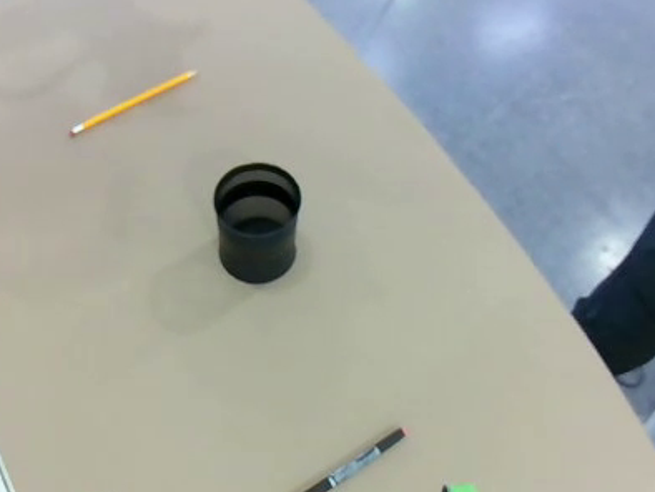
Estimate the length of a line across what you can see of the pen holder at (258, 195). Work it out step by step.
Physical size ≈ 12.1 cm
Edge pixels: (257, 163), (257, 283)
Size in pixels = 283 - 163 = 120 px
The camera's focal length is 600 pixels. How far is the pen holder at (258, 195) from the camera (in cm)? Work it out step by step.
Depth = focal length * physical size / size in pixels = 600 * 12.1 / 120 = 60.5 cm
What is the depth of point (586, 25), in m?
2.18
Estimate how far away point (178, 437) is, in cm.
56.6
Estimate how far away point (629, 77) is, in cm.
207.3
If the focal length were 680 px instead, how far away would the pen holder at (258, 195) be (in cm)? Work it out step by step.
Depth = focal length * physical size / size in pixels = 680 * 12.1 / 120 = 68.6 cm
